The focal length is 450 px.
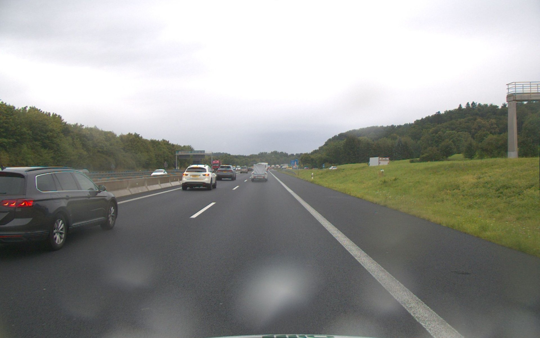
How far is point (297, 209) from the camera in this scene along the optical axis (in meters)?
16.4

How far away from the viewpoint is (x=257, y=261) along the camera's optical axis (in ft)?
24.0

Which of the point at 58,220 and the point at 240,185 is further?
the point at 240,185

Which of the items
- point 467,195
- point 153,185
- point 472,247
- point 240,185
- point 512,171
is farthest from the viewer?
point 240,185

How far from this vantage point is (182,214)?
14.5 metres

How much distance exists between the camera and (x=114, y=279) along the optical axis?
6.28 m

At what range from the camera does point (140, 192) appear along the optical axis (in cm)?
2540

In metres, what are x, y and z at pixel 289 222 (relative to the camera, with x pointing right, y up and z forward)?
(0.43, -1.51, 12.74)

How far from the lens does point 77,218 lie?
29.7 feet

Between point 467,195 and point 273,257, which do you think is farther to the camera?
point 467,195

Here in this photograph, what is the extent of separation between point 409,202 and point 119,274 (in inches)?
607

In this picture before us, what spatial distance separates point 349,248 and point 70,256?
4922 mm

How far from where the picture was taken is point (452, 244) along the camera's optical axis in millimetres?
9252

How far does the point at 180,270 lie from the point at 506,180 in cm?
1675

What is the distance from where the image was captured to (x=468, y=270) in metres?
6.83

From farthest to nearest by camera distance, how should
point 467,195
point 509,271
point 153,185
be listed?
point 153,185, point 467,195, point 509,271

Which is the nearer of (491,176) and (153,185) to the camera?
(491,176)

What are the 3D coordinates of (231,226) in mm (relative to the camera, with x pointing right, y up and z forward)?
(-1095, -1466, 11706)

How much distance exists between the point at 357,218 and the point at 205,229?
5.09 m

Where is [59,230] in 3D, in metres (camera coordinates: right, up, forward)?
(-3.95, -1.12, 8.34)

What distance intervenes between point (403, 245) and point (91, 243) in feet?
20.4

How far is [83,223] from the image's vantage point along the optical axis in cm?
914

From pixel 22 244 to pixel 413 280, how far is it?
5.91 metres
